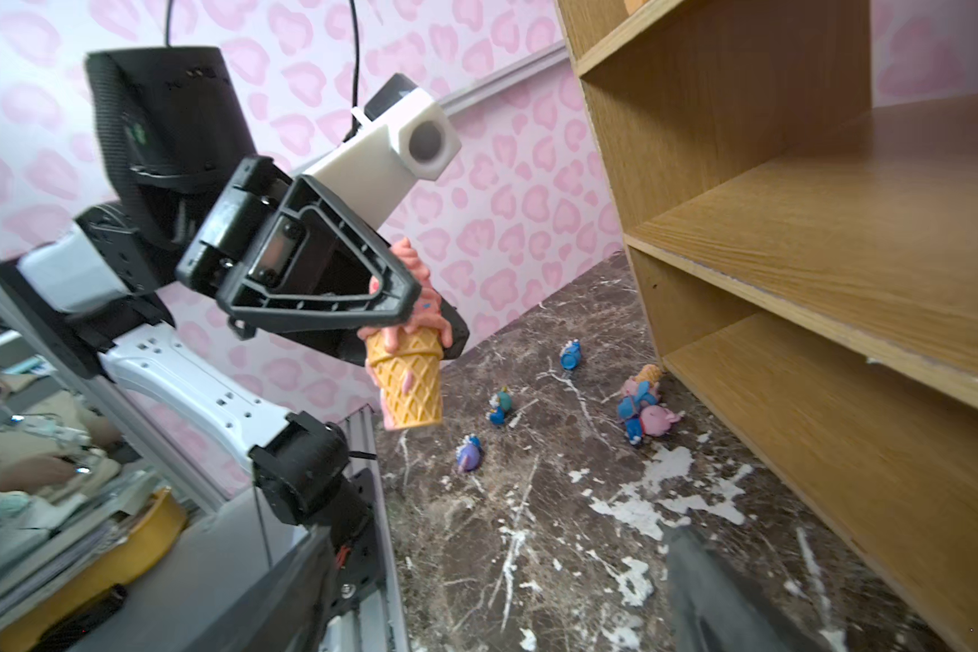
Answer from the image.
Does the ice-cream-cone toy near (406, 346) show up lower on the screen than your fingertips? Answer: no
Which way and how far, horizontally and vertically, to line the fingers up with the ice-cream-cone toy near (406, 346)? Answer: left: 3.7 centimetres / up: 1.8 centimetres
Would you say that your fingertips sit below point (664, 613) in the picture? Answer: no
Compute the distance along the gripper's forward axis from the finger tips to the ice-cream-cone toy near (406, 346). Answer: ~6.7 centimetres
